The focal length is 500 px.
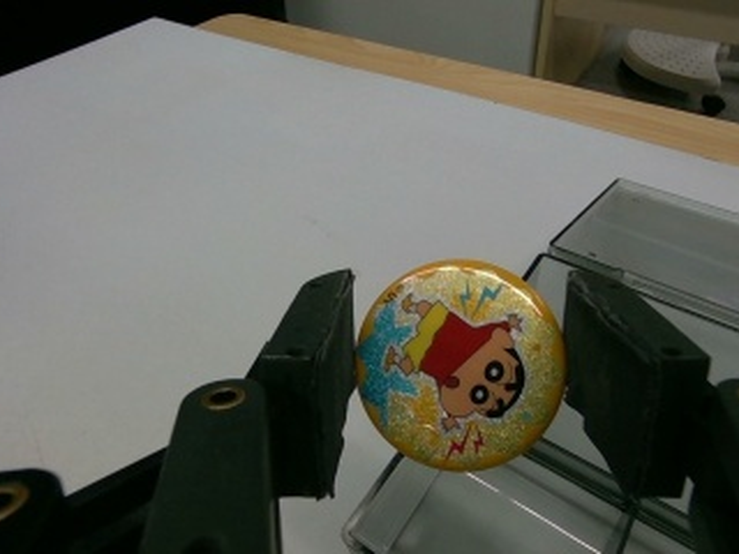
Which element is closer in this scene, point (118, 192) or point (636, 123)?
point (118, 192)

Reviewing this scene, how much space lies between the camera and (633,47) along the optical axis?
1.56 meters

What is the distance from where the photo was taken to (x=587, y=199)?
27.5 cm

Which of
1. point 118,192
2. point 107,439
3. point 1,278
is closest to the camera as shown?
point 107,439

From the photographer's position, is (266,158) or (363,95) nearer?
(266,158)

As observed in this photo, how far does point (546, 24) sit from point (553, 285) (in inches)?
51.37

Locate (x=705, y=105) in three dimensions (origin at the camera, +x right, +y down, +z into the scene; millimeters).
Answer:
(1060, -544, 1484)

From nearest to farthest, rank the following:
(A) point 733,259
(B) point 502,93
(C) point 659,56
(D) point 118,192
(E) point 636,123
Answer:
(A) point 733,259, (D) point 118,192, (E) point 636,123, (B) point 502,93, (C) point 659,56

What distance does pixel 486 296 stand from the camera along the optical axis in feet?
0.29

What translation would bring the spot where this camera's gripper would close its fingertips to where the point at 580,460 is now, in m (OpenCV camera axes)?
(0.055, 0.058, 0.058)

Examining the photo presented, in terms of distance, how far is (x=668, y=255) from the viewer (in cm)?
23.8

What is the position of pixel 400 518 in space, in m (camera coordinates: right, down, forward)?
(0.011, 0.080, 0.167)

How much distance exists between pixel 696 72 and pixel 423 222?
63.16 inches

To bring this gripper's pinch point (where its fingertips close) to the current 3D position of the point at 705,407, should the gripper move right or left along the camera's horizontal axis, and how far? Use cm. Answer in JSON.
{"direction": "right", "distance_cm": 2.6}

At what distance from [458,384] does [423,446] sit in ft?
0.04

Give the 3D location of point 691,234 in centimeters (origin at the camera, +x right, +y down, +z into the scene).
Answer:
(16.8, -2.2, 24.6)

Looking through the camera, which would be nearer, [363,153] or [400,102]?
[363,153]

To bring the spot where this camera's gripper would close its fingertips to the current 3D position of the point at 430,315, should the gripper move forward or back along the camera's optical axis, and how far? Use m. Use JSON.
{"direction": "back", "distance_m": 0.023}

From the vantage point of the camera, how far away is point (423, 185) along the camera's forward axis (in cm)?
29.9

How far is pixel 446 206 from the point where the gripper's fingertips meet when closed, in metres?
0.18

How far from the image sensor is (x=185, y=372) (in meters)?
0.22

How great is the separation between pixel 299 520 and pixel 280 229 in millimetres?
158

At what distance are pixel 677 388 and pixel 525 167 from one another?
260 millimetres

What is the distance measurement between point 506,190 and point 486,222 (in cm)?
3.2

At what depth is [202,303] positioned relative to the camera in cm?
24.9

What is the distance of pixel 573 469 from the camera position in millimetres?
167

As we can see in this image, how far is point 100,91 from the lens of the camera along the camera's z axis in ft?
1.44
